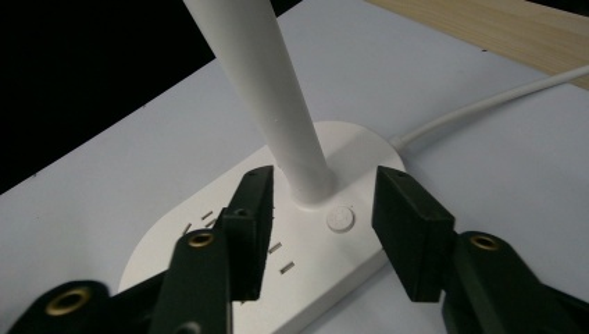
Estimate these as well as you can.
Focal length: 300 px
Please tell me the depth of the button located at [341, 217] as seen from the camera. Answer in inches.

The camera is separated from the button located at [341, 217] by 6.2 in.

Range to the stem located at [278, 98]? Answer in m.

The distance between the lens and the stem located at [278, 98] is 0.106 m.

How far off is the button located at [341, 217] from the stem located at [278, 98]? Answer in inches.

distance from the stem located at [278, 98] to the button located at [341, 217] is roughly 3.1 in

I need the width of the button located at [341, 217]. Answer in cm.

The estimated width of the button located at [341, 217] is 1.4 cm.

